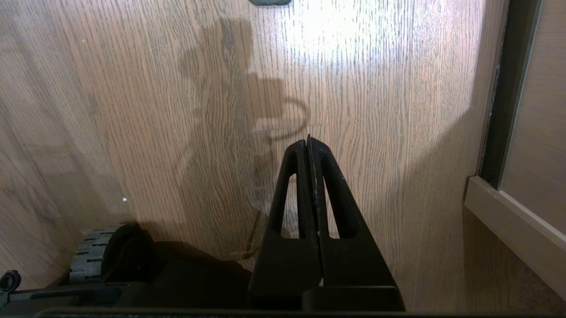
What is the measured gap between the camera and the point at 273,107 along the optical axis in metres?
0.449

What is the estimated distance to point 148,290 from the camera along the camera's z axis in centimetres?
36.8

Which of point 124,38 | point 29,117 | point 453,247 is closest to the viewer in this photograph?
point 124,38

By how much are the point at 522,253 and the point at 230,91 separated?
473 mm

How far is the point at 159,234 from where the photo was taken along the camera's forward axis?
21.39 inches

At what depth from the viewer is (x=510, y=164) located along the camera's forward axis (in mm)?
406

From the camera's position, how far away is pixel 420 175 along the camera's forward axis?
0.492m

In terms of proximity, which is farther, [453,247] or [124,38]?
[453,247]

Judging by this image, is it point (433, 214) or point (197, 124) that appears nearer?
point (197, 124)

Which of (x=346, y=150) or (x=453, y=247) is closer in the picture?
(x=346, y=150)

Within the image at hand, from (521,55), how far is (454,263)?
41.0 centimetres

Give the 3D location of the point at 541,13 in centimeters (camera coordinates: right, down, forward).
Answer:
(30.9, -16.8, 33.2)

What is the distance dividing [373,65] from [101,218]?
1.804ft

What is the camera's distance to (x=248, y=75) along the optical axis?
431 mm

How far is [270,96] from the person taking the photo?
44.3 centimetres

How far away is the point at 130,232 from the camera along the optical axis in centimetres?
49.7

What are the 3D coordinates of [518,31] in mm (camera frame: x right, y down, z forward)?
(314, -163, 369)

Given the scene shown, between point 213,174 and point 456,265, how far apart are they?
52.2 cm

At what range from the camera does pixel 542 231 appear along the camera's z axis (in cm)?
34.4

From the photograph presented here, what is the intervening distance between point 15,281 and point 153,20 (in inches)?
15.84

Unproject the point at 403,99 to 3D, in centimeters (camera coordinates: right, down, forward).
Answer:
(19.2, -8.7, 44.2)

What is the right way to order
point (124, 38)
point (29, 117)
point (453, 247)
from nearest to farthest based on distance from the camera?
1. point (124, 38)
2. point (29, 117)
3. point (453, 247)

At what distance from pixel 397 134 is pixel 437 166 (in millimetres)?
99
